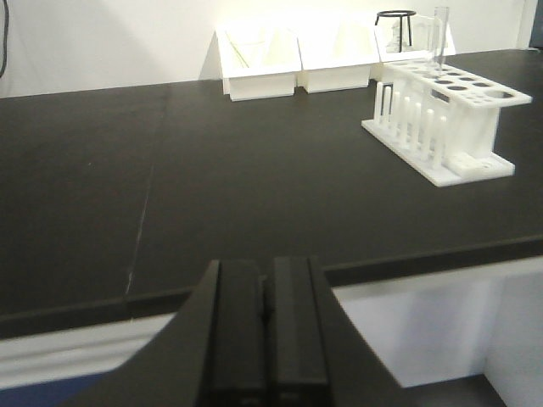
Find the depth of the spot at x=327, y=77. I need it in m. 0.848 m.
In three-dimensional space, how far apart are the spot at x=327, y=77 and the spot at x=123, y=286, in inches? 24.5 in.
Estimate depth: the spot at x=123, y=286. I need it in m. 0.374 m.
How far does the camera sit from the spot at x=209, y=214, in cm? 47.0 cm.
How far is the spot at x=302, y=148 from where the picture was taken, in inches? 24.3 in.
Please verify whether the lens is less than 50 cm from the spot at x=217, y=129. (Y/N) N.
